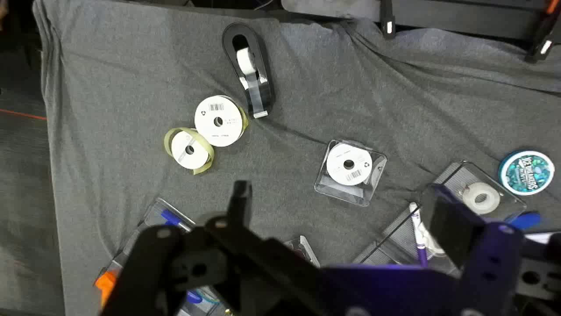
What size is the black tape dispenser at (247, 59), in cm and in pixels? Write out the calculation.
Actual size: about 15.8 cm
Edge pixels: (233, 23), (269, 113)
Size in the image = sqrt((269 - 233)^2 + (113 - 23)^2) = 97 px
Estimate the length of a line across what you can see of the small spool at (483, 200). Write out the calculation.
Actual size: about 6.8 cm
Edge pixels: (468, 185), (494, 210)
Size in the image = sqrt((494 - 468)^2 + (210 - 185)^2) = 36 px
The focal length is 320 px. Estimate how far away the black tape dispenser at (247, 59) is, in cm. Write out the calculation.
Depth = focal length * actual size / size in the image = 320 * 15.8 / 97 = 52.1 cm
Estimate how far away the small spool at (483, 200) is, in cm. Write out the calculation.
Depth = focal length * actual size / size in the image = 320 * 6.8 / 36 = 60.4 cm
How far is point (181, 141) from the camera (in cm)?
67.6
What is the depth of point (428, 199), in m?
0.16
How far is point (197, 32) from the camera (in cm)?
62.0
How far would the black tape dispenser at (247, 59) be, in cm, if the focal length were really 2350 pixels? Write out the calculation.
Depth = focal length * actual size / size in the image = 2350 * 15.8 / 97 = 382.8 cm
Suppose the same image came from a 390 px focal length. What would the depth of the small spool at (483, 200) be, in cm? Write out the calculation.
Depth = focal length * actual size / size in the image = 390 * 6.8 / 36 = 73.7 cm
